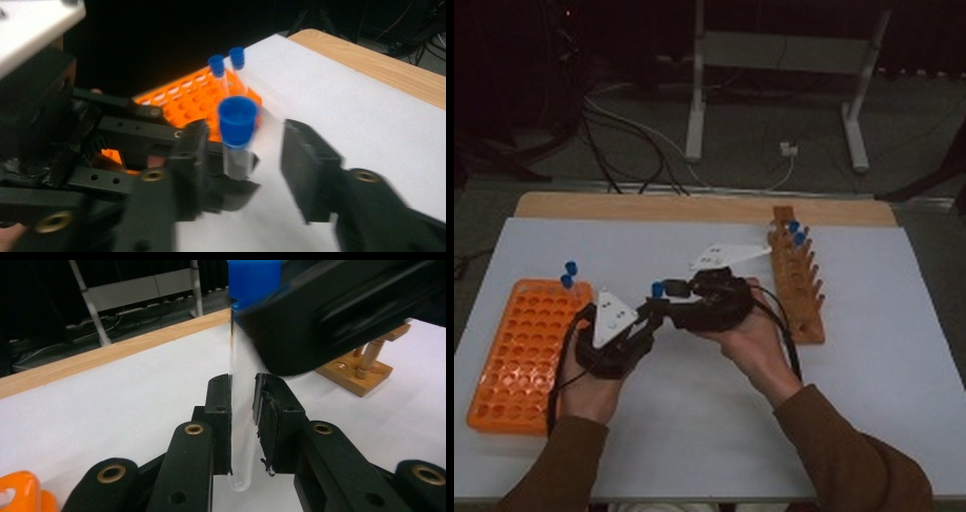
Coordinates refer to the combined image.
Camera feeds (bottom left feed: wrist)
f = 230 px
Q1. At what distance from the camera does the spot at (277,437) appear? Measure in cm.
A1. 7.3 cm

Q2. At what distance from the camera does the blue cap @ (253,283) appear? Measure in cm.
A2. 5.8 cm

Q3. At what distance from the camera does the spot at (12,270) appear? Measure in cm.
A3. 120.7 cm

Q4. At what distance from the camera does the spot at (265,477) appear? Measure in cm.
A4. 20.5 cm

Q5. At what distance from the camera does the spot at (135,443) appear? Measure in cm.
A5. 23.8 cm

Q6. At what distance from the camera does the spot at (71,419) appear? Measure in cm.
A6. 26.6 cm

